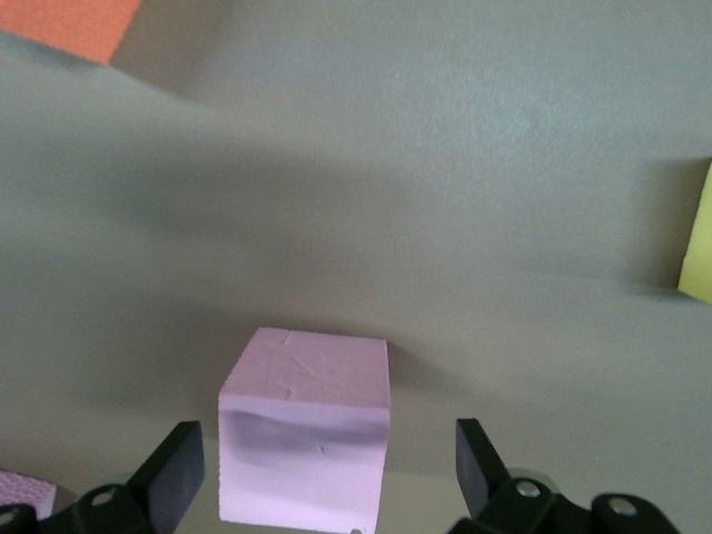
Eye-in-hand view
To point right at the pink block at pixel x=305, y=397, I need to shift 0.008 metres to the left and 0.015 metres up.
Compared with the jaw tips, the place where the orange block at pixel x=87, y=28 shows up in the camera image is higher.
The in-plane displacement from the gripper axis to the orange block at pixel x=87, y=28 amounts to 0.090 metres to the left and 0.149 metres up.
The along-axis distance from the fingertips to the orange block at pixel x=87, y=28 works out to 0.013 metres.
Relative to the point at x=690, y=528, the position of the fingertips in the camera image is higher.
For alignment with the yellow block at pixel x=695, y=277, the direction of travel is right.
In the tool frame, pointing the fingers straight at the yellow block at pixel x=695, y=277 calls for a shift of 0.163 metres to the right and 0.052 metres up.
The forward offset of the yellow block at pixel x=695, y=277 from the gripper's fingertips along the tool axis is 0.033 metres.
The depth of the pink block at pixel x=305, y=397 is 0.152 metres.
